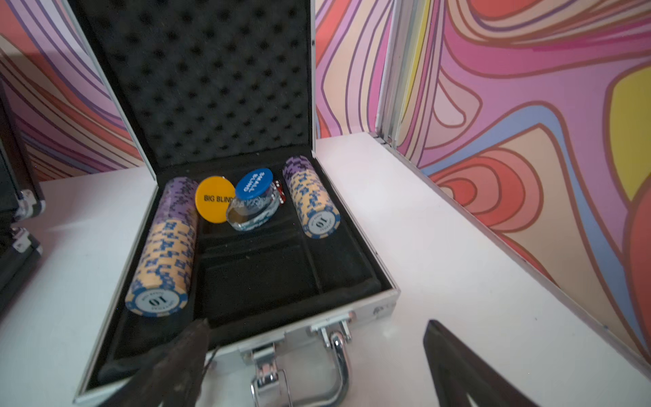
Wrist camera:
### Tell me the end-effector-frame translation to the black case at x=206, y=66.
12.0 centimeters to the left, 10.1 centimeters up, 21.8 centimeters forward

